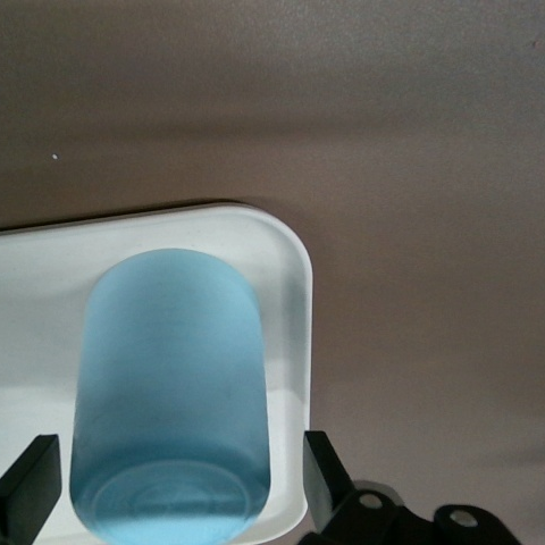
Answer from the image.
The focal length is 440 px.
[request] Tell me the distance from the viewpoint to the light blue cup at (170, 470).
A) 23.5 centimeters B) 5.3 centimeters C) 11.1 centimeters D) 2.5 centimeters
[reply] C
